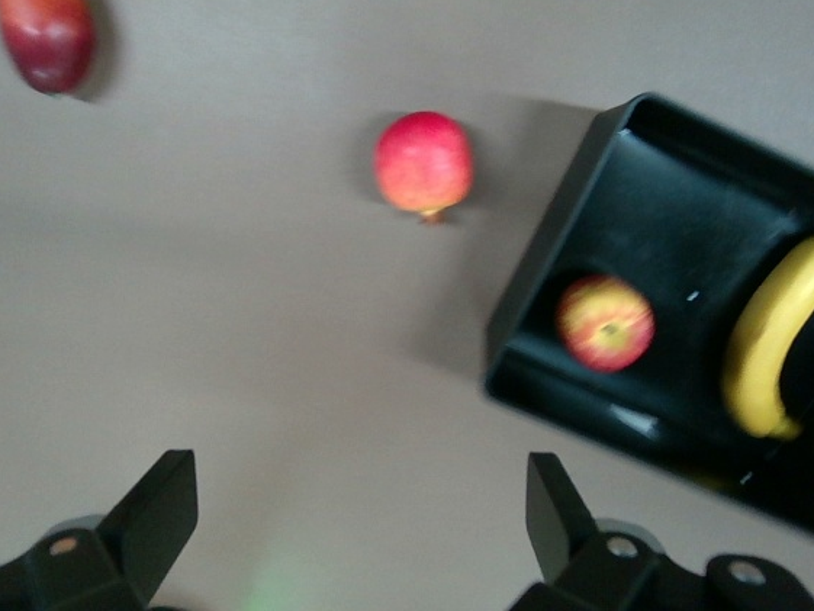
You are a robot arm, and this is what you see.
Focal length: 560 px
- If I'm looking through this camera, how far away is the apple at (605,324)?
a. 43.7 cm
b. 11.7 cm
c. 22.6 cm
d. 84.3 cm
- a. 43.7 cm
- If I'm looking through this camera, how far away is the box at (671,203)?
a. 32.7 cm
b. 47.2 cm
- b. 47.2 cm
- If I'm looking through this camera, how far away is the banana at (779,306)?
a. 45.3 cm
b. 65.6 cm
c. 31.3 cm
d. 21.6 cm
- a. 45.3 cm
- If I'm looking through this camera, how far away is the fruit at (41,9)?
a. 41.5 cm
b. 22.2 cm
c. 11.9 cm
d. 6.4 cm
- a. 41.5 cm
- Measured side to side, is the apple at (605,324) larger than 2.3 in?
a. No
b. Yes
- b. Yes
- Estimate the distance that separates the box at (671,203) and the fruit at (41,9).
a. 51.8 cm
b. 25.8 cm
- a. 51.8 cm
